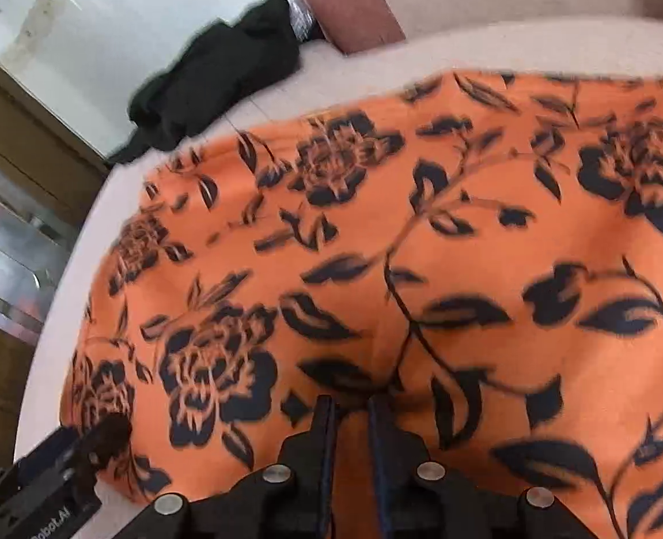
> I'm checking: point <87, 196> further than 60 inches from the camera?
No.
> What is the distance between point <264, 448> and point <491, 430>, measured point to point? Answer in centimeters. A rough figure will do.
Measured point to point, point <264, 448> and point <491, 430> are 8 centimeters apart.
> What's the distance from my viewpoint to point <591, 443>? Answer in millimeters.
The camera sees point <591, 443> at a depth of 69 millimeters.
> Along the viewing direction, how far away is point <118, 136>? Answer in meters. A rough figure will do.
The estimated depth of point <118, 136> from the camera is 0.89 meters.
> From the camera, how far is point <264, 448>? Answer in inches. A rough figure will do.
Along the camera's viewing axis, point <264, 448> is 5 inches out.
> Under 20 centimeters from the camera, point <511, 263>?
Yes.
